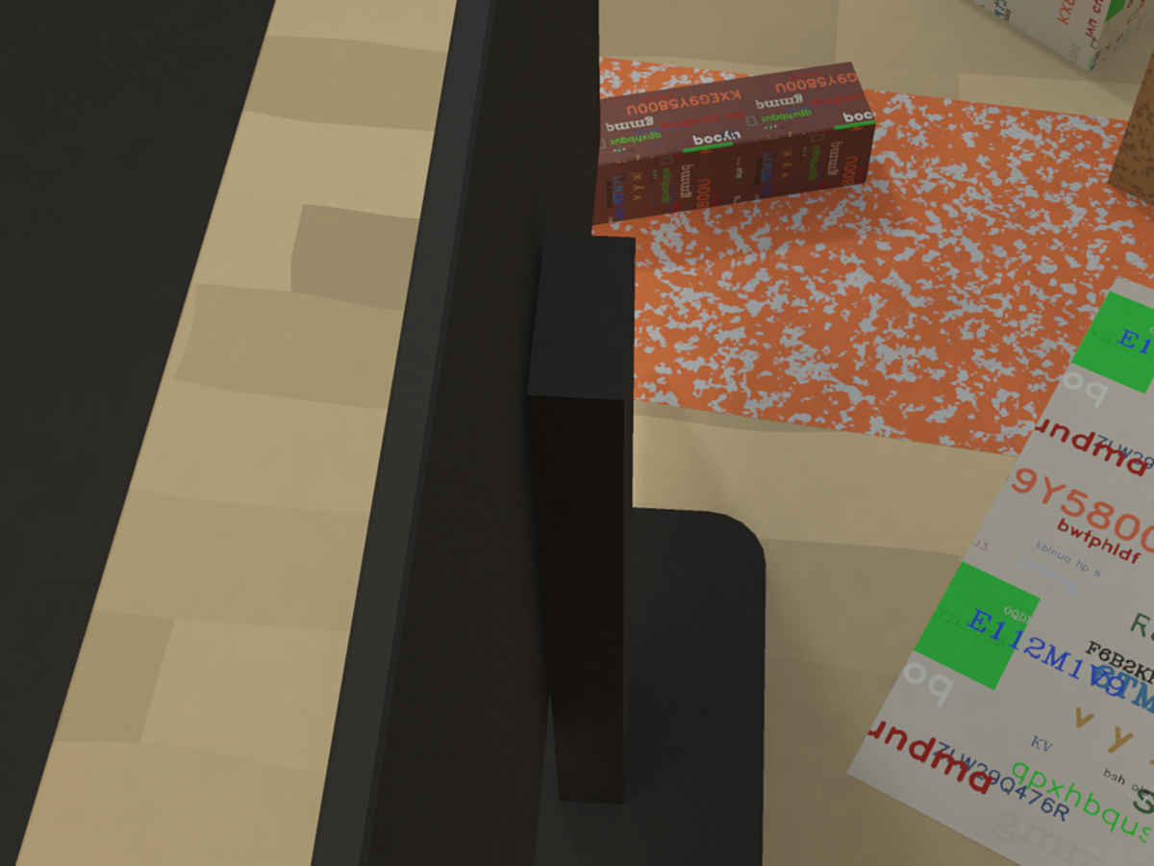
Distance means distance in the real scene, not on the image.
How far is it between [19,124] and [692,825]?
5.044 feet

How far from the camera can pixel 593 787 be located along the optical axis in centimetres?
64.0

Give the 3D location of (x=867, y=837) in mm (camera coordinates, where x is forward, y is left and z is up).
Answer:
(652, -113, -157)

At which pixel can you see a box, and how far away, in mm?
[732,141], 804 mm

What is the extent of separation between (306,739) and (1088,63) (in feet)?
1.758

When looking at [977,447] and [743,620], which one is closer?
[743,620]

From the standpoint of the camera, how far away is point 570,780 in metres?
0.636

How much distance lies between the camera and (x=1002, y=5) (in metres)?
0.905

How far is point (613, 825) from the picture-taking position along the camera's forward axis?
2.122 feet

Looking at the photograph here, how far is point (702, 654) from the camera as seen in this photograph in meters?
0.687

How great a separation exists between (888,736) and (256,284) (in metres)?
0.371

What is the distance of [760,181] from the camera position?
829 mm

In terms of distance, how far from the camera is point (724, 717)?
0.671 metres

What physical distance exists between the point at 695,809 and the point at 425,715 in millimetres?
383

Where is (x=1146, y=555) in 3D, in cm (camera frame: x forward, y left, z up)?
(72.0, -24.5, -5.3)

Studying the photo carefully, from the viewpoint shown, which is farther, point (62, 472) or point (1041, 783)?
point (62, 472)

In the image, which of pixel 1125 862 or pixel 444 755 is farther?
pixel 1125 862

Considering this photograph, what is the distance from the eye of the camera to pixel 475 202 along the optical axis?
1.049 ft
